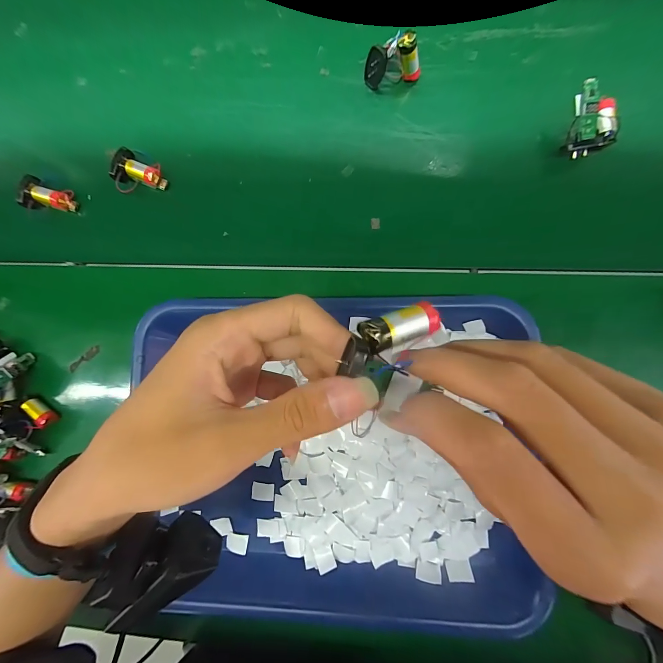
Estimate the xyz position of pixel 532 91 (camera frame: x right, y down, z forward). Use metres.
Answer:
(0.192, -0.229, 0.294)

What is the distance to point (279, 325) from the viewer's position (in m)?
0.138

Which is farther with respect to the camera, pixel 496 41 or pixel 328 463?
pixel 496 41

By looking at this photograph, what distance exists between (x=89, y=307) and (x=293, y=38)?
0.428 m

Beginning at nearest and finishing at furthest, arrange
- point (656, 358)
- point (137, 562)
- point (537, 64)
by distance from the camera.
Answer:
point (137, 562) → point (656, 358) → point (537, 64)

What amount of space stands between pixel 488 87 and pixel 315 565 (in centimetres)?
46.9

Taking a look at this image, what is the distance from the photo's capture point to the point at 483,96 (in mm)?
303

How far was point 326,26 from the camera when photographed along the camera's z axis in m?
0.312

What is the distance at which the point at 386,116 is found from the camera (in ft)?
0.992

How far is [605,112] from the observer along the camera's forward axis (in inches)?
10.60

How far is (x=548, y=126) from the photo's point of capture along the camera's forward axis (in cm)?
29.8

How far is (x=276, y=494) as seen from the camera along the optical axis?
0.275m

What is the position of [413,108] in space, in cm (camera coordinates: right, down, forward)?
(8.1, -22.0, 30.4)

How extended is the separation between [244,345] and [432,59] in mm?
345

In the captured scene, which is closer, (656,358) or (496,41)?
(656,358)

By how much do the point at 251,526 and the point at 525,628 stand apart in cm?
22.1

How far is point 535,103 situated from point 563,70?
0.032m

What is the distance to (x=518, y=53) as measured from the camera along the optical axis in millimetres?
292

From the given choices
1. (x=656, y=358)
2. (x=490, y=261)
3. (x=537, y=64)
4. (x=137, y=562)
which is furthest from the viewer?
(x=490, y=261)

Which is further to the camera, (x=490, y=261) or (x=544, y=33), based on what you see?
(x=490, y=261)

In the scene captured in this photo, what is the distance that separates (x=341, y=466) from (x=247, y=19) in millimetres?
449

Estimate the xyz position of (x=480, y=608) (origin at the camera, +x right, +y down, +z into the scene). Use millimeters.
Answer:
(112, 209, 232)

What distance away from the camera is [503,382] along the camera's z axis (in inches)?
3.92
